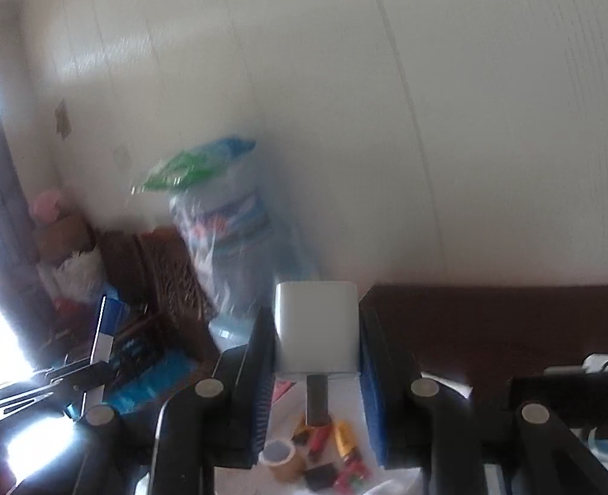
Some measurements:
Q: Please verify whether the lens is less than 21 centimeters from the point at pixel (317, 334). Return a boolean.
A: true
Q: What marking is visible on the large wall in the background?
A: The wall is marked with thin, widely spaced lines running down it.
Q: Find the depth of point (4, 227). (Unit: centimeters) Number only.
A: 203.8
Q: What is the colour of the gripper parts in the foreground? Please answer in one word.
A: Black
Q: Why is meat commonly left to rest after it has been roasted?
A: Resting allows the juices to redistribute, so the meat remains moist when it is carved.
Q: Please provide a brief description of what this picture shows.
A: The picture shows a tilted view of a cluttered room, with black gripper parts holding a pale block in front of a white surface bearing small colourful items, and a plastic-wrapped bundle against a pale wall.
